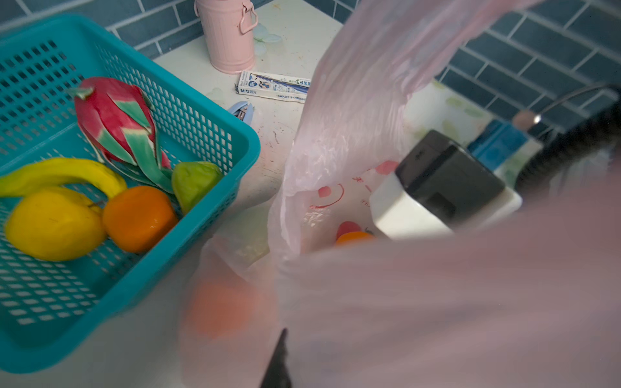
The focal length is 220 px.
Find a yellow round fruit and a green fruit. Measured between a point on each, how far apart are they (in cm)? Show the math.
Yellow round fruit: pixel (55, 225), depth ≈ 22.4 cm
Green fruit: pixel (197, 177), depth ≈ 25.5 cm
Difference across the image ≈ 14.1 cm
Depth difference = 25.5 - 22.4 = 3.1 cm
Distance = sqrt(difference across the image^2 + depth difference^2) = sqrt(14.1^2 + 3.1^2) = 14.4 cm
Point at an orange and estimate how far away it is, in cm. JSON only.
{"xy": [139, 217], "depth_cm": 24.8}
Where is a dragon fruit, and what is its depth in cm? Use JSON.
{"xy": [113, 105], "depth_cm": 27.1}
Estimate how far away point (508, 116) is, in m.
0.515
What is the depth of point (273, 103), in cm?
41.9
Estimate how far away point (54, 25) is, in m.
0.293
